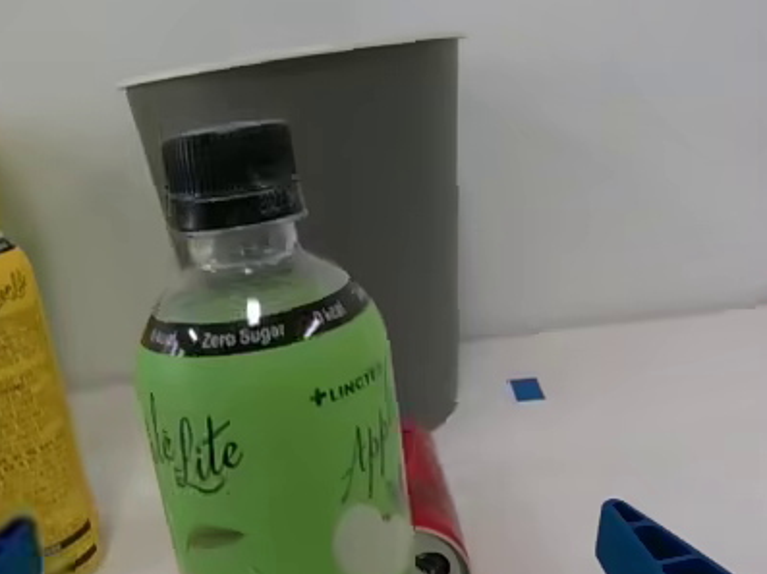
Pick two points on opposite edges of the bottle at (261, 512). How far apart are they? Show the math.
Actual size ≈ 5.8 cm
Edge pixels: (171, 525), (404, 494)
Size in pixels = √((404 − 171)² + (525 − 494)²) = 235 px
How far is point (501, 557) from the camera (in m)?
0.34
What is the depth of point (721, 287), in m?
0.60
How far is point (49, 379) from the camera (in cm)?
34.5
